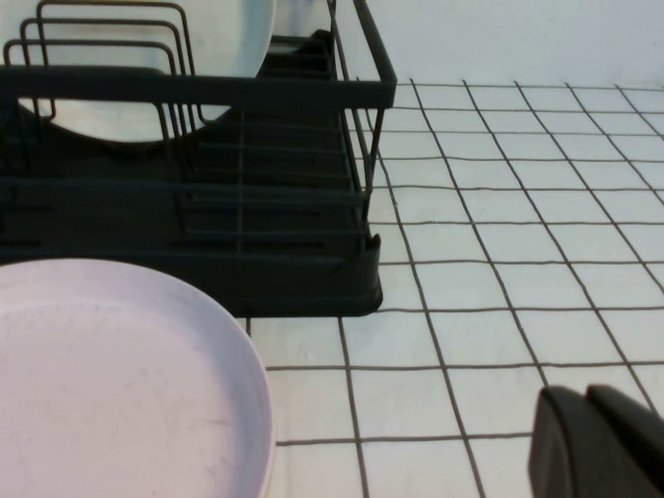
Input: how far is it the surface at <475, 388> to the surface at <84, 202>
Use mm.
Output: Approx. 245 millimeters.
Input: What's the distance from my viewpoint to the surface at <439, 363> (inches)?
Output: Approx. 12.9 inches.
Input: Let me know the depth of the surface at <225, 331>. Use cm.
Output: Approx. 29.8 centimeters.
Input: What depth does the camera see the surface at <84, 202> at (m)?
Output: Approx. 0.372 meters.
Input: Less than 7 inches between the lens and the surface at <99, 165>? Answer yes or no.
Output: No.
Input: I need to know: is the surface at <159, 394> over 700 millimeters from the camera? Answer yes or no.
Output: No.
